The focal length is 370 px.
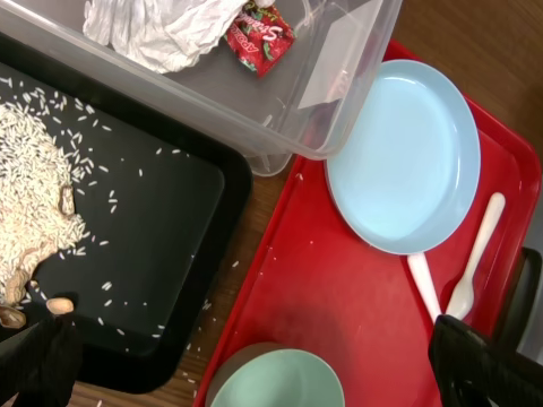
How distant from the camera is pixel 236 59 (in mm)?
304

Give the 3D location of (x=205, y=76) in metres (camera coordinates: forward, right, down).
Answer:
(0.294, -0.054, -0.103)

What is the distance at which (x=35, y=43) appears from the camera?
0.211m

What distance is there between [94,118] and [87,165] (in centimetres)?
3.6

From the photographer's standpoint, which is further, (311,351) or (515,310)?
(515,310)

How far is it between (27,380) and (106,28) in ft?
0.820

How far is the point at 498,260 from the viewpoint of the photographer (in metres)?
0.434

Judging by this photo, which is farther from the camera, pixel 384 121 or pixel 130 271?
pixel 384 121

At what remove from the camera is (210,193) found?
0.302 m

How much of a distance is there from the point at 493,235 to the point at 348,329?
214 millimetres

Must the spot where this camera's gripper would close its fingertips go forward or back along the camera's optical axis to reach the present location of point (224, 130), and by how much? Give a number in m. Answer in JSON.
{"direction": "forward", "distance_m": 0.148}

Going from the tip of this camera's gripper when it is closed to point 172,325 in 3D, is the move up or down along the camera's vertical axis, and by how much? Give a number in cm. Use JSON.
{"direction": "down", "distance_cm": 6.2}

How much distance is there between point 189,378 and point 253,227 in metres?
0.137

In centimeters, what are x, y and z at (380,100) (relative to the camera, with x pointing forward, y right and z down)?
(36.1, 10.6, -10.1)

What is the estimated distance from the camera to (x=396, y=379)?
0.384 m

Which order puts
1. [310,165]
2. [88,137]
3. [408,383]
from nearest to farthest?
[88,137]
[310,165]
[408,383]

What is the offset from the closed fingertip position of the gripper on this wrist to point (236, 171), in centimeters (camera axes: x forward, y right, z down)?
(19.4, -2.2, -5.9)

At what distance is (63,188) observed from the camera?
25.8cm

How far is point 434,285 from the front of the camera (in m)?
0.400

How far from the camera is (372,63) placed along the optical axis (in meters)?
0.236

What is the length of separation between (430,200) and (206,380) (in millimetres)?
280

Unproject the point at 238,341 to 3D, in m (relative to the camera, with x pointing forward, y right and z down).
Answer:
(0.316, -0.029, 0.120)

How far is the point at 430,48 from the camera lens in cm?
39.2

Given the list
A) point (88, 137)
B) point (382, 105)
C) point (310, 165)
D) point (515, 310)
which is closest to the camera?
point (88, 137)

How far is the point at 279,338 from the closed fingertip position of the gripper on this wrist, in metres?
0.252

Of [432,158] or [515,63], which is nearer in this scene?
[432,158]

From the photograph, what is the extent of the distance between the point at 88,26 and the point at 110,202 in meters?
0.126
